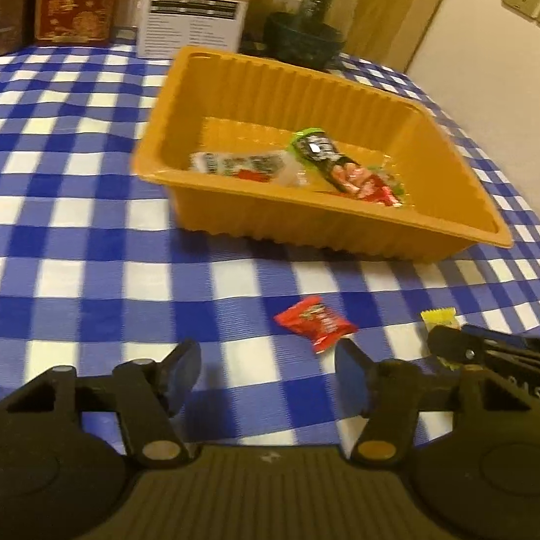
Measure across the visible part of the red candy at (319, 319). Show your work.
True size ≈ 2.3 cm
Edges: (305, 338), (329, 307)
Size in the image = √((329 − 305)² + (338 − 307)²) = 39 px
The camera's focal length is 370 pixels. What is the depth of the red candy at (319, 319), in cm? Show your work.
Depth = focal length × true size / size in the image = 370 × 2.3 / 39 = 21.8 cm
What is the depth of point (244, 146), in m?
0.329
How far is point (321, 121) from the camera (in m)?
0.362
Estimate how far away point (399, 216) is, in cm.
21.1
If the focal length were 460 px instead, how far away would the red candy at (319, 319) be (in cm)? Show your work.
Depth = focal length × true size / size in the image = 460 × 2.3 / 39 = 27.1 cm
